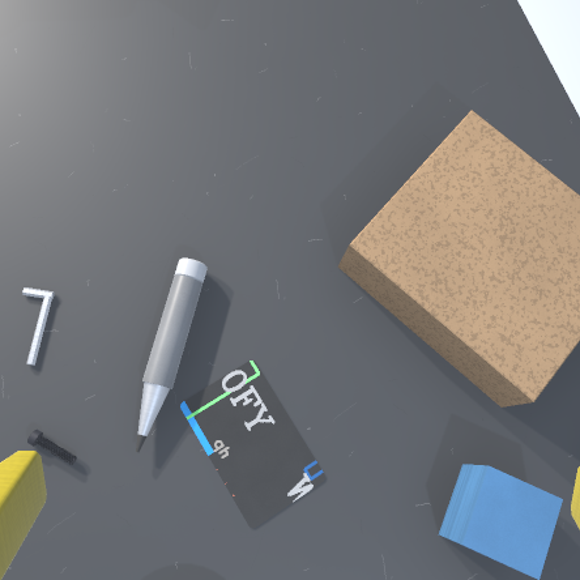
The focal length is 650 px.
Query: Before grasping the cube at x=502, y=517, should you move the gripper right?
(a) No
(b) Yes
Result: b
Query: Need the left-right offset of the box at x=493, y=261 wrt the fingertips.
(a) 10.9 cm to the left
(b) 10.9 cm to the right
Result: b
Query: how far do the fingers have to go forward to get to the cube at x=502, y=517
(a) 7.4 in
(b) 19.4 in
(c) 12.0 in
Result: a
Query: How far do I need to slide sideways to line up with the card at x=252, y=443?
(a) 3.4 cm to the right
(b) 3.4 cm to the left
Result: b
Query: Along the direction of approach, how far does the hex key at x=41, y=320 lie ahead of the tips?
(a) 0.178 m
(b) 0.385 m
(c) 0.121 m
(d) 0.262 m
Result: d
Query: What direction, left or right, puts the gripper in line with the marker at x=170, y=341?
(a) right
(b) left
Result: b
